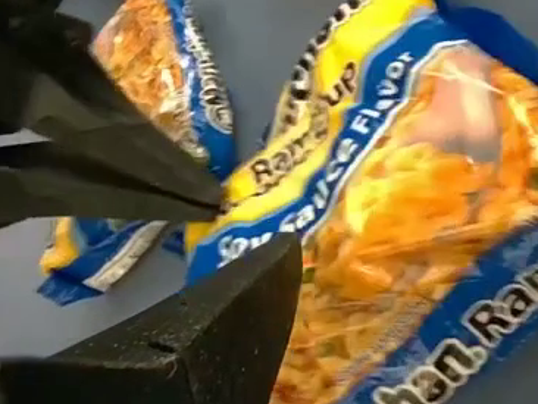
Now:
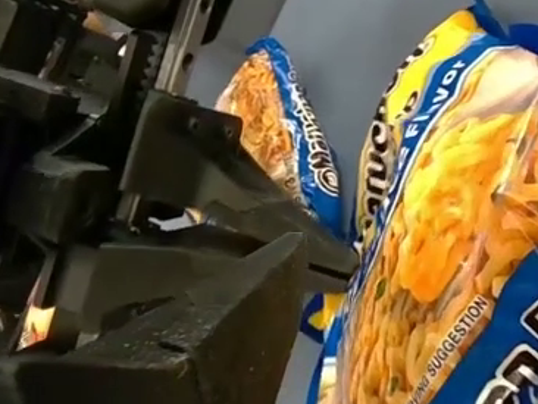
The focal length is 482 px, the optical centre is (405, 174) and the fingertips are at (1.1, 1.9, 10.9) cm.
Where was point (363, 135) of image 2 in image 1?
[282, 81]
